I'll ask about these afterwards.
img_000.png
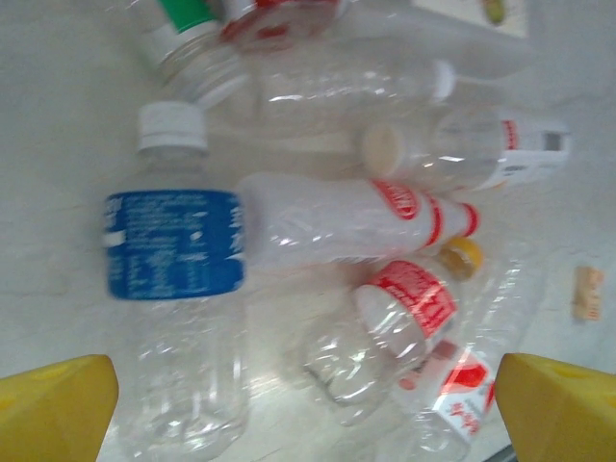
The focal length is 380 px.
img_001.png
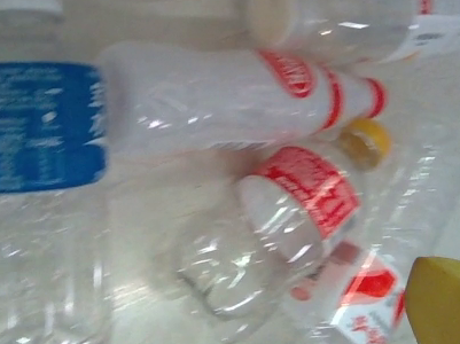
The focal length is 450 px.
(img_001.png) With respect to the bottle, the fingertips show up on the left side of the frame.
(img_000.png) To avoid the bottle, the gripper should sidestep left.
